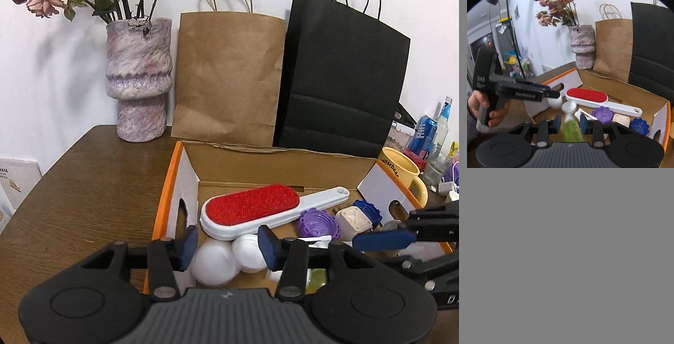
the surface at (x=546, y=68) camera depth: 1204 mm.
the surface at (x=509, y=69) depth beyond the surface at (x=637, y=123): 2181 mm.
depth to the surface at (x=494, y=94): 136 mm.
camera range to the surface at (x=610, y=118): 204 mm.
